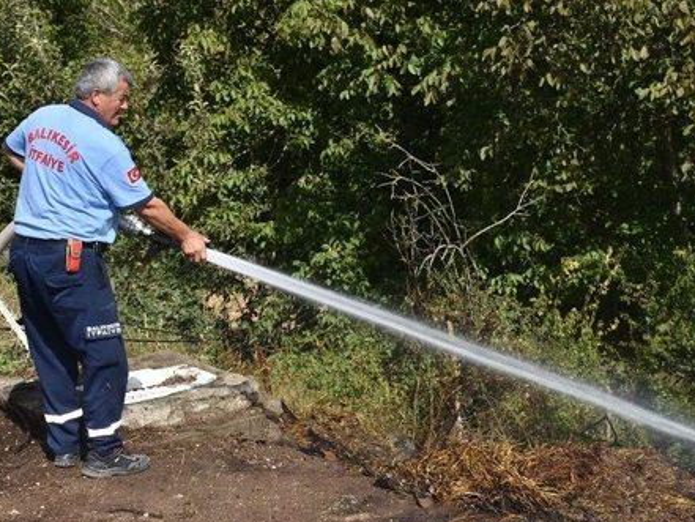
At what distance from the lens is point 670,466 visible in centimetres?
500

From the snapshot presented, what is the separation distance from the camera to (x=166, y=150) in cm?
987

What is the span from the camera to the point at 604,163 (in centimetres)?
803

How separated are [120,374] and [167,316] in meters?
4.49

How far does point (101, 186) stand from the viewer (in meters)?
4.57

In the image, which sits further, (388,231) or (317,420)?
(388,231)

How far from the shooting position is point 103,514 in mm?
4444

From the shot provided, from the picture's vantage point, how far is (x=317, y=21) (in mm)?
8263

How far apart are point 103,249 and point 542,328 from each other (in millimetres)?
2680

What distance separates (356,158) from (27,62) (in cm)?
393

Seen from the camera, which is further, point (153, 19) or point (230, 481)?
point (153, 19)

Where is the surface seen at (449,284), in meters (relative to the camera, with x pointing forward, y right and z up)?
(6.15, 0.59, -0.14)

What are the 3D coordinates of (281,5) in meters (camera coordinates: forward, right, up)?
(9.05, -0.55, 2.14)

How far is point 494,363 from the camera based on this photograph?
5423 millimetres

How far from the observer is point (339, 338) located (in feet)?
28.5

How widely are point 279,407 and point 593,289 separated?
2.94 metres

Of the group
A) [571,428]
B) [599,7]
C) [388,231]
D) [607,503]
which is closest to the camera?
[607,503]

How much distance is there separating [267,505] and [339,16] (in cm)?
494

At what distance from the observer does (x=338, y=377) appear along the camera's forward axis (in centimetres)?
766

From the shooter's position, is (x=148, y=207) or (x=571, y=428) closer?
(x=148, y=207)

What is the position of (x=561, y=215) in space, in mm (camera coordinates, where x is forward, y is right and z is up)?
(8374, 1672, 356)

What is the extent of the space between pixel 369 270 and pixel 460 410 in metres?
3.76

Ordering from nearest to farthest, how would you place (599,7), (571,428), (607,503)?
(607,503), (571,428), (599,7)
